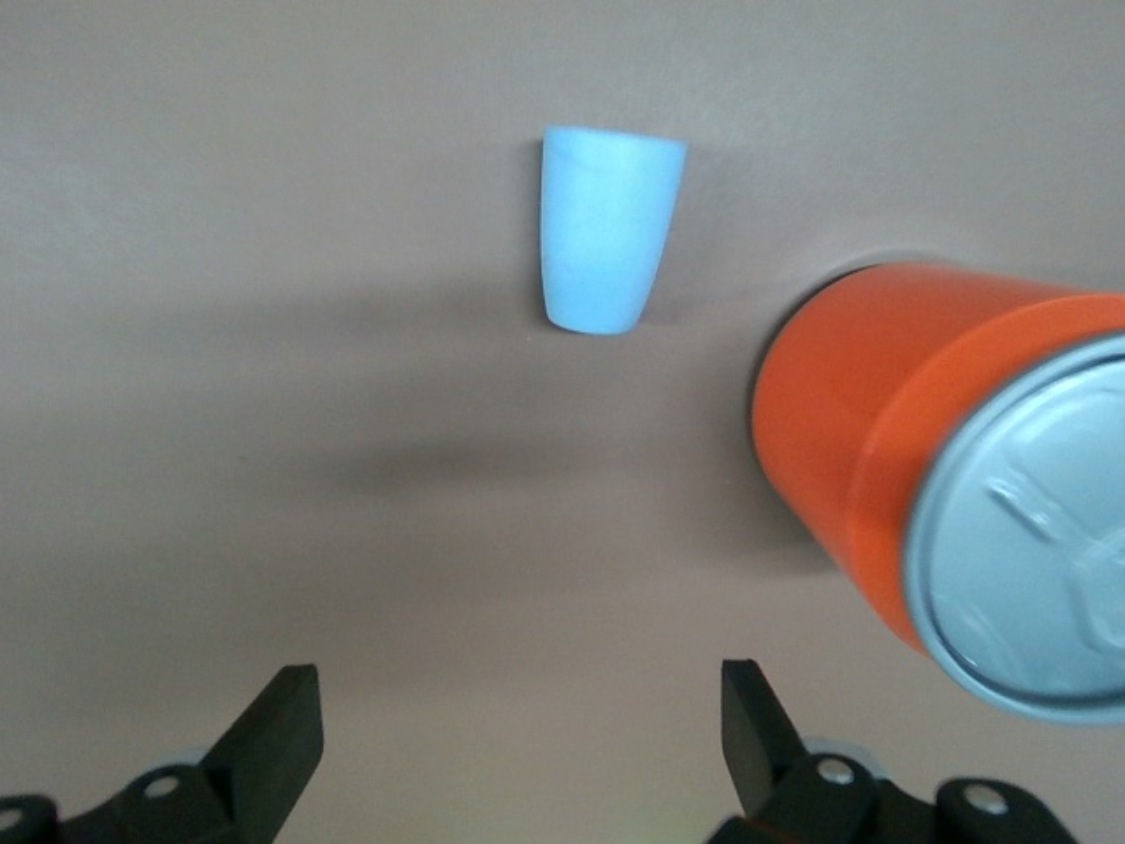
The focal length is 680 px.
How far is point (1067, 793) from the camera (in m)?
0.545
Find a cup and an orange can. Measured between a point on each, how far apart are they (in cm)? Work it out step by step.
Cup: pixel (610, 183), depth ≈ 33.9 cm
Orange can: pixel (939, 408), depth ≈ 25.8 cm
Difference in the image plane ≈ 16.6 cm
Depth difference = 33.9 - 25.8 = 8.1 cm
Total distance = sqrt(difference in the image plane^2 + depth difference^2) = sqrt(16.6^2 + 8.1^2) = 18.5 cm
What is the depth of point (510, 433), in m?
0.452
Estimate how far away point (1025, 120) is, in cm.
38.9
